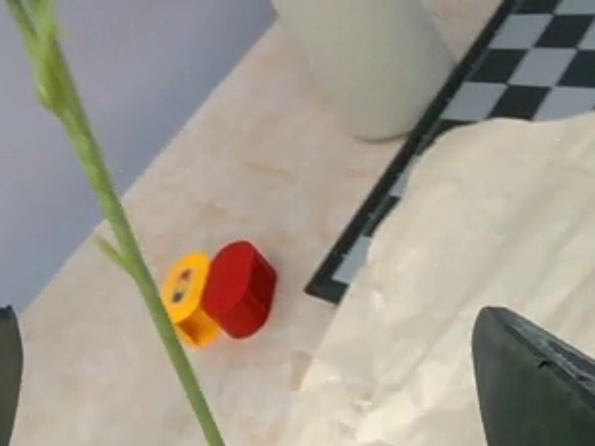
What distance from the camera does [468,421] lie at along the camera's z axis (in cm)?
42.9

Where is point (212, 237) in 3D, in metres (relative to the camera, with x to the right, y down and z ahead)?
(-0.069, 0.011, 0.680)

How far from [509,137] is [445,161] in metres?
0.042

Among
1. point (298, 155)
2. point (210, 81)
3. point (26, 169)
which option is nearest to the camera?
point (298, 155)

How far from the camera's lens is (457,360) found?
1.497 feet

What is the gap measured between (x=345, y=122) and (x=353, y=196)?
6.5 cm

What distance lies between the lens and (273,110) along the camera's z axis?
75.6 centimetres

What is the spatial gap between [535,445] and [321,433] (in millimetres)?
366

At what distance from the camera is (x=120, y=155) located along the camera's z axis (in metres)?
0.841

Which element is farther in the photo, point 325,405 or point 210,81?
point 210,81

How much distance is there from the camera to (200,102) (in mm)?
895

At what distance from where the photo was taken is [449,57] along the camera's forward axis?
0.635 metres

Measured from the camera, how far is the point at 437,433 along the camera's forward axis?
0.436 meters

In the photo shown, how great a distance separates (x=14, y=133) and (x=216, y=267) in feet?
0.948

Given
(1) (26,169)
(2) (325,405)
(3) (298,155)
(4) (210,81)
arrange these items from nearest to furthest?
(2) (325,405)
(3) (298,155)
(1) (26,169)
(4) (210,81)

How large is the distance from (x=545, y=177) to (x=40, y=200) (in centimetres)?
49.3

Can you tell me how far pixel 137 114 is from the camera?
0.848 m

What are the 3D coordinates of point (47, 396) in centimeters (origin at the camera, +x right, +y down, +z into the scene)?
(-19.5, 13.5, 65.5)

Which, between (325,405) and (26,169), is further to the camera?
(26,169)

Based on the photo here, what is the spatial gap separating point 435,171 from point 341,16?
124 millimetres

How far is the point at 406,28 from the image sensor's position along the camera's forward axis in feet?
1.945

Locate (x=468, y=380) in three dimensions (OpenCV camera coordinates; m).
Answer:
(0.088, 0.081, 0.444)

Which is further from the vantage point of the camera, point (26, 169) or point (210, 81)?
point (210, 81)
